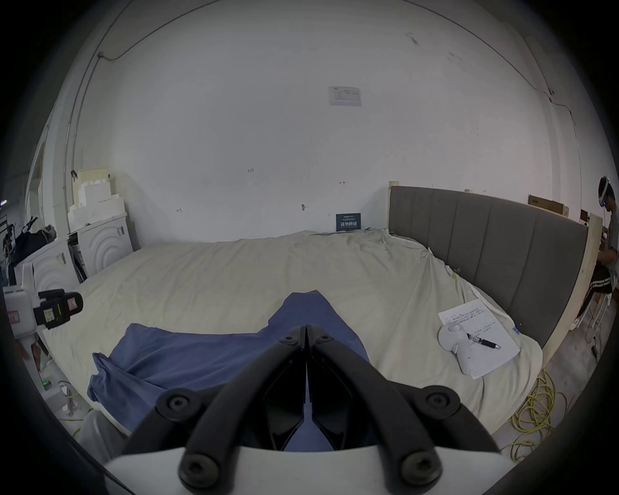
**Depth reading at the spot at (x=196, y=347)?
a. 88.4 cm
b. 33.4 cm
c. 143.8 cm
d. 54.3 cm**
b

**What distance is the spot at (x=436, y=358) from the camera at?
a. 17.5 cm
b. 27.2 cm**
b

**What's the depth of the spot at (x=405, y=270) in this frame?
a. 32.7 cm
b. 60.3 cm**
b

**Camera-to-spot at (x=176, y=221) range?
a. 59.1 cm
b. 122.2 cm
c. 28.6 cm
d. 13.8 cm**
b

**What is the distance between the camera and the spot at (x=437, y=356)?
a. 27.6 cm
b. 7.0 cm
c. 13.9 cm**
a

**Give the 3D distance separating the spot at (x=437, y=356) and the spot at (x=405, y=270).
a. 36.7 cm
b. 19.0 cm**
a

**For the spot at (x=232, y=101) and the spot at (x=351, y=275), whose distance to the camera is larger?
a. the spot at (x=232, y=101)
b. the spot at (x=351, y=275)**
a

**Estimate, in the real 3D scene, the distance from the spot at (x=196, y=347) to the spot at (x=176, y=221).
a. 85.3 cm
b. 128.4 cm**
b

